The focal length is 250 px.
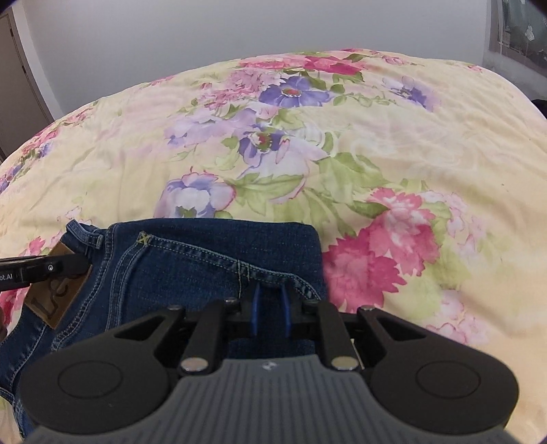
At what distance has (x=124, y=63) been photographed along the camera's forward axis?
121.2cm

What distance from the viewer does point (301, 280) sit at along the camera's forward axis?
14.4 cm

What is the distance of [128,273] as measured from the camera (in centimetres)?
15.5

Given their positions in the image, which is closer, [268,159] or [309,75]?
[268,159]

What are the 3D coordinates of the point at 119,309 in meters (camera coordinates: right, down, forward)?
(-0.105, 0.054, 0.148)

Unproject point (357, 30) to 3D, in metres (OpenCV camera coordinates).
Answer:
(0.465, -1.093, 1.023)

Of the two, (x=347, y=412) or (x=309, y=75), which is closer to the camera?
(x=347, y=412)

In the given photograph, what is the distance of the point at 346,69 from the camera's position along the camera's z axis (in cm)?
38.7

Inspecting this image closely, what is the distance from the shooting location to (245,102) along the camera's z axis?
1.140 ft

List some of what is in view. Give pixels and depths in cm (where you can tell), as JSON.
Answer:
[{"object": "floral bedspread", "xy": [376, 143], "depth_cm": 24.3}, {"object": "door", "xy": [21, 79]}]

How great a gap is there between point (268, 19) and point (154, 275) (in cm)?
145.6

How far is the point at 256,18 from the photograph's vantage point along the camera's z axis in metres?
1.023

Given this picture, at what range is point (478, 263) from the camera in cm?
15.3

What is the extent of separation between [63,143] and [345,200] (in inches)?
26.74

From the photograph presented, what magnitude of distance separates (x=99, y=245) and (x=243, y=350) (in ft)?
0.462

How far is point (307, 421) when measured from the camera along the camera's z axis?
0.127 ft

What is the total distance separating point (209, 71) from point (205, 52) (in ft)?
3.295

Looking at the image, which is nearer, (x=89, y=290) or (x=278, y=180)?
(x=89, y=290)
